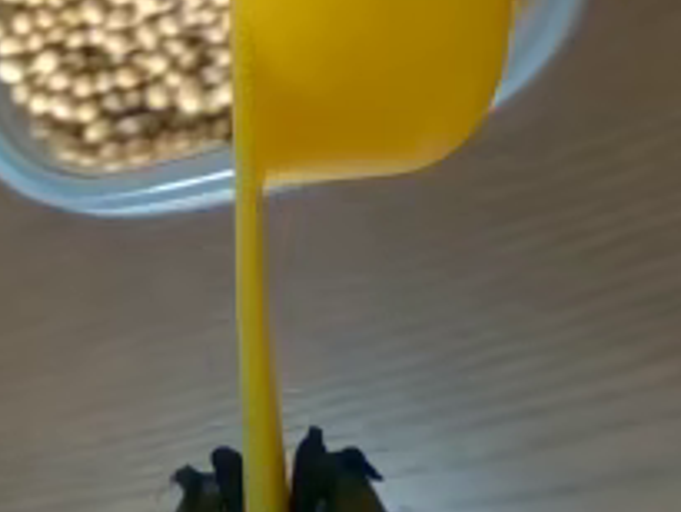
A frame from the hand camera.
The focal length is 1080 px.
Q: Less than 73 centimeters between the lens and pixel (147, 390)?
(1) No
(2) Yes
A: 2
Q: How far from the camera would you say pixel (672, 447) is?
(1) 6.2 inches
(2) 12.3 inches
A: 2
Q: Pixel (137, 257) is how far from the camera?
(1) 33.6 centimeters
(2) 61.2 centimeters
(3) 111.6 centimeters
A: 1
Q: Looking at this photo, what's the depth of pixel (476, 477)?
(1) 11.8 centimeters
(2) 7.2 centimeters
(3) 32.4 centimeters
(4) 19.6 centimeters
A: 3
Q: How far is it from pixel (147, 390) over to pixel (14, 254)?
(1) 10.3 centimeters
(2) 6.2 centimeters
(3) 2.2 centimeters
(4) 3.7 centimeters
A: 2
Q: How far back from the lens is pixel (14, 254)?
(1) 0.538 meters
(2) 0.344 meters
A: 2
